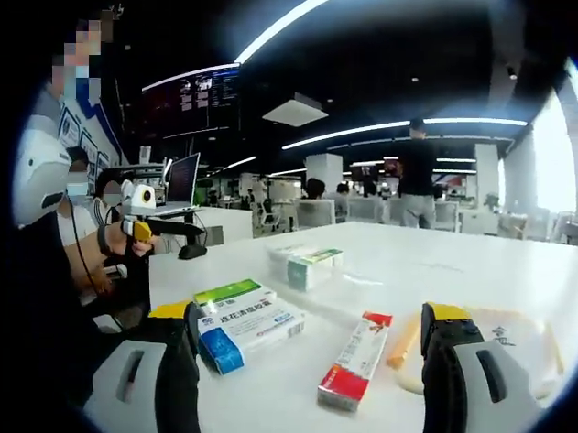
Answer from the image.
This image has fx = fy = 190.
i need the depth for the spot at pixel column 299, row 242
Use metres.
Roughly 0.747m
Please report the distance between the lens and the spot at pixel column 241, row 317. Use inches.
Roughly 8.8in
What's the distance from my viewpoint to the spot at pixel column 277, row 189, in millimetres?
Roughly 5176mm
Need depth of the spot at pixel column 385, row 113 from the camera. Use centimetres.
Roughly 319.7cm
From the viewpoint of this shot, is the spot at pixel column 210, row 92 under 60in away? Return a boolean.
True
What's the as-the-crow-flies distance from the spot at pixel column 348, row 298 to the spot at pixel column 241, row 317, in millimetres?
Roughly 191mm
